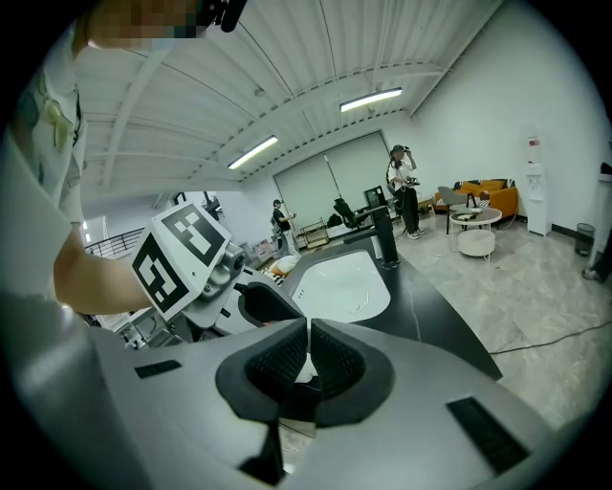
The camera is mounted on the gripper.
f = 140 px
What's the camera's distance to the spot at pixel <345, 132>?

353.4 centimeters

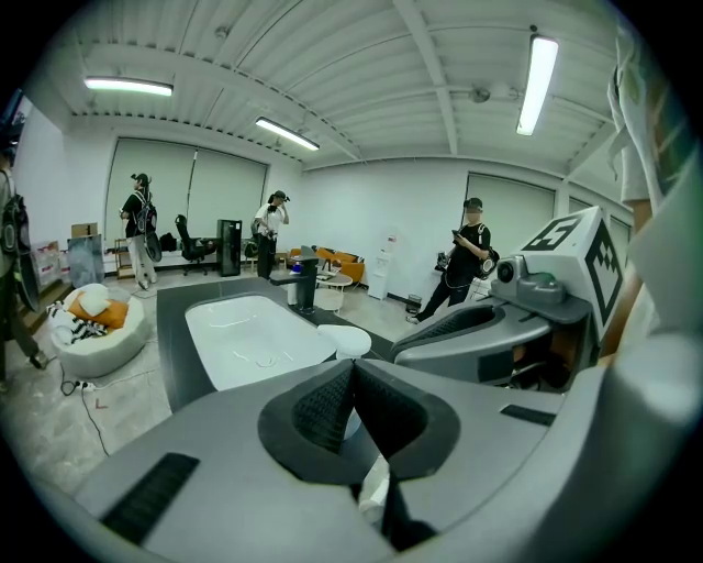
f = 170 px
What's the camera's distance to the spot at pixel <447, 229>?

268.8 centimeters

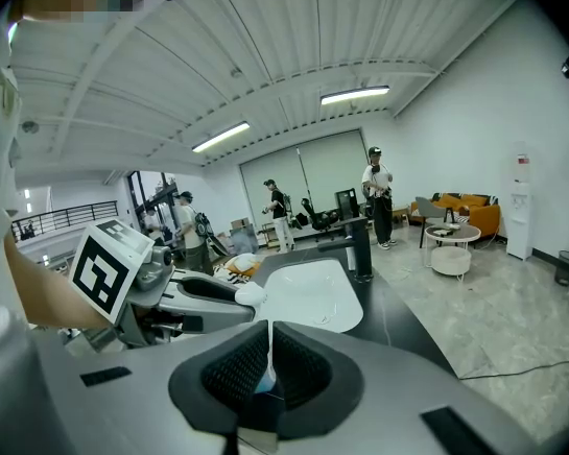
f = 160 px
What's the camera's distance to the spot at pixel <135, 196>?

416.5 centimeters

